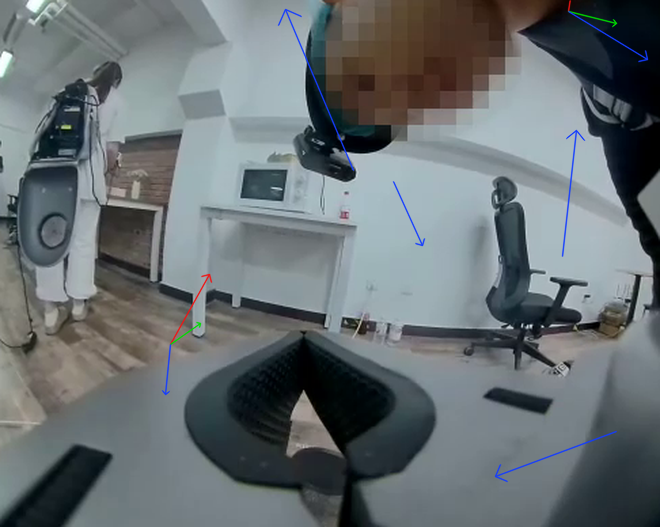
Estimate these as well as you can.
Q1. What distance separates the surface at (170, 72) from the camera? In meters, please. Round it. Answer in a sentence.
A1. In this image, the depth of the surface at (170, 72) is roughly 1.2 m.

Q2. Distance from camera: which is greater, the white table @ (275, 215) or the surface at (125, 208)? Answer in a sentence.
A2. Of the white table @ (275, 215) and the surface at (125, 208), the one with the larger depth is the surface at (125, 208).

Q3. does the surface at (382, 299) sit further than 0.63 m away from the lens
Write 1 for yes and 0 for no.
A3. 1

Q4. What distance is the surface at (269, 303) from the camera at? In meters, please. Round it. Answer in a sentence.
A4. From the lens, the surface at (269, 303) is about 1.6 m away.

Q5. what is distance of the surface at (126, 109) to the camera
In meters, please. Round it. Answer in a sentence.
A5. The surface at (126, 109) sits 1.2 m from the camera.

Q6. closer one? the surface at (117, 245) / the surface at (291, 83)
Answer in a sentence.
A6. Comparing the surface at (117, 245) with the surface at (291, 83), the nearer to the camera is the surface at (291, 83).

